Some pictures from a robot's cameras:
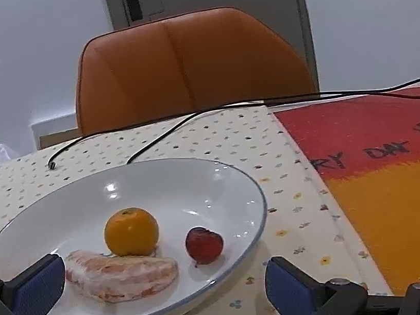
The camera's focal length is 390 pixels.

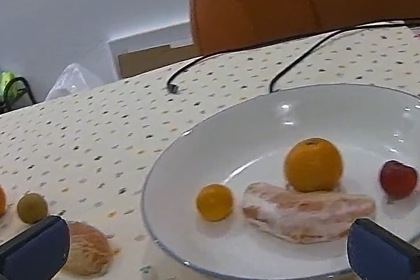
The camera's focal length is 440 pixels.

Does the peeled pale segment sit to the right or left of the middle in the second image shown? right
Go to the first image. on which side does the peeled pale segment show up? left
